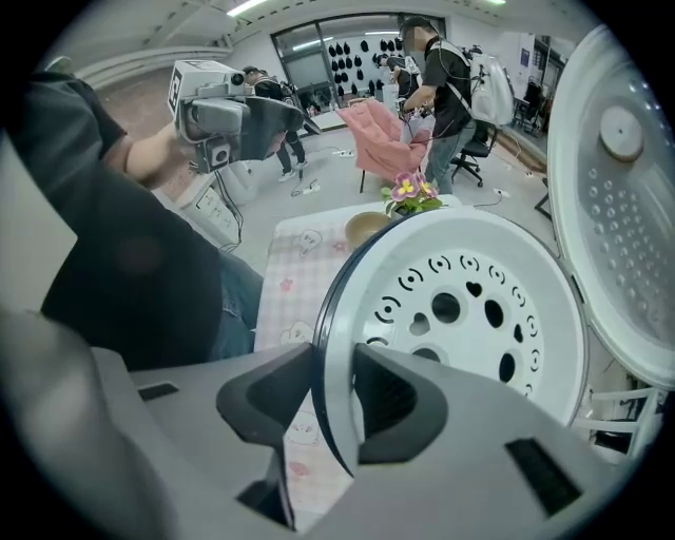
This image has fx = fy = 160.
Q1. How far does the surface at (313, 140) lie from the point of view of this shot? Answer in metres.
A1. 2.868m

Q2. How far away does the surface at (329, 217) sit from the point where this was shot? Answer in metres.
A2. 0.487m

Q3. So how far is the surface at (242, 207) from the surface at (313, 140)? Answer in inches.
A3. 84.1in

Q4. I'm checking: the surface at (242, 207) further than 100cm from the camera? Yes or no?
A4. yes

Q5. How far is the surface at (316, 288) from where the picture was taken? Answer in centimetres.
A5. 38.1cm

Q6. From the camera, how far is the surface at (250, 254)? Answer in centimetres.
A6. 166.5cm

